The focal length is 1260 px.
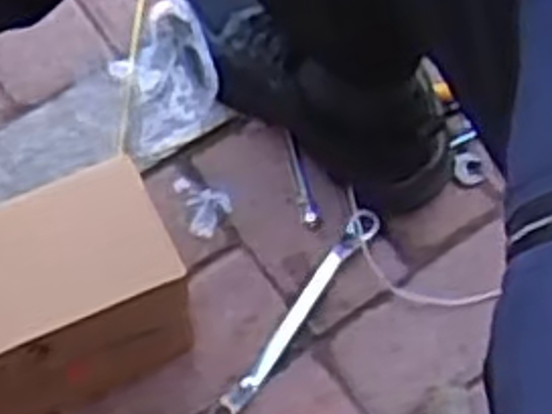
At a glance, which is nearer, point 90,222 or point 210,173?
point 90,222

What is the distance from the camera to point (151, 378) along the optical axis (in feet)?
3.201

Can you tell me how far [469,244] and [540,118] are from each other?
0.674 metres

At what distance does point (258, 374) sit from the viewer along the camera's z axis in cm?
98.1

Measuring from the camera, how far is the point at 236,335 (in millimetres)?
997

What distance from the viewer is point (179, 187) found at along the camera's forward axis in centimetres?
104.9

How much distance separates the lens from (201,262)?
1.024 meters

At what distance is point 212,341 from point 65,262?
192 millimetres

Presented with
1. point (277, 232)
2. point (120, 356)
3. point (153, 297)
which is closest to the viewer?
point (153, 297)

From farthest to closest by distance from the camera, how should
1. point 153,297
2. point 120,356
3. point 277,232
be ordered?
point 277,232, point 120,356, point 153,297

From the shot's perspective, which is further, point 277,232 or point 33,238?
point 277,232

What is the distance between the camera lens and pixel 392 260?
40.25 inches

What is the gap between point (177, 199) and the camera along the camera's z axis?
104.5 centimetres

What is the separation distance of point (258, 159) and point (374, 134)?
0.111 m

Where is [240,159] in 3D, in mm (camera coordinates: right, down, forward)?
(-30, -40, 1058)

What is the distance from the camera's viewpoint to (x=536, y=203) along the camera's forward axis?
34.9 cm

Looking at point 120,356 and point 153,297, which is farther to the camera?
point 120,356

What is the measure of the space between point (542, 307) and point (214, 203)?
719 mm

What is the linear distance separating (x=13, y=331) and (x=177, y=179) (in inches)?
10.71

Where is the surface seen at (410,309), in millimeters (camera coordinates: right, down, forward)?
(108, 82, 1005)

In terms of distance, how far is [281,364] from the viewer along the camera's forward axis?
3.220 ft

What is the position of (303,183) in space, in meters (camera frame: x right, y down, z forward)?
(0.023, -0.019, 1.038)

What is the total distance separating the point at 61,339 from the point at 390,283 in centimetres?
29.8
